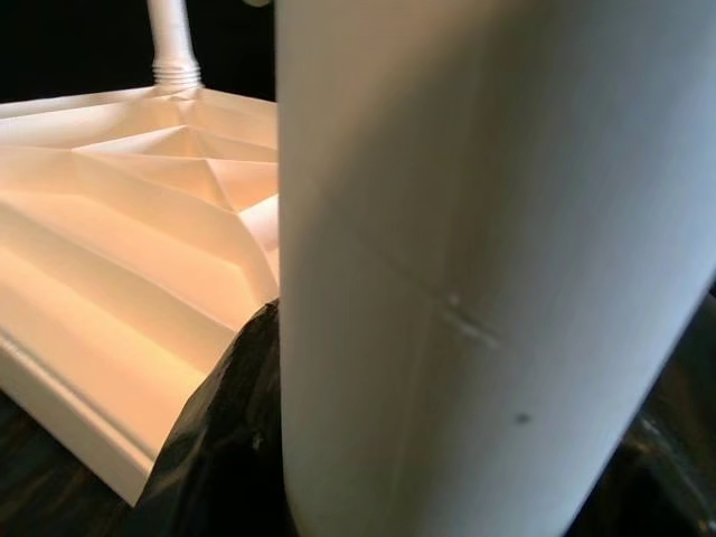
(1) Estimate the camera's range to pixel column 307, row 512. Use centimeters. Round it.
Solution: In camera coordinates, pixel column 307, row 512 has a depth of 6 cm.
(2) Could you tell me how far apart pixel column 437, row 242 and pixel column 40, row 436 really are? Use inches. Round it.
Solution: Pixel column 437, row 242 and pixel column 40, row 436 are 6 in apart.
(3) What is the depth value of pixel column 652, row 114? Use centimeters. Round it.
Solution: Along the camera's viewing axis, pixel column 652, row 114 is 4 cm out.
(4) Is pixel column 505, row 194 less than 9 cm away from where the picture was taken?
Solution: yep
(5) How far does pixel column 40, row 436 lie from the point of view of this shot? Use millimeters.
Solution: Looking through the camera, pixel column 40, row 436 is about 147 mm away.
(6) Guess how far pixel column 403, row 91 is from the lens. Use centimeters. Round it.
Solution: In camera coordinates, pixel column 403, row 91 has a depth of 5 cm.
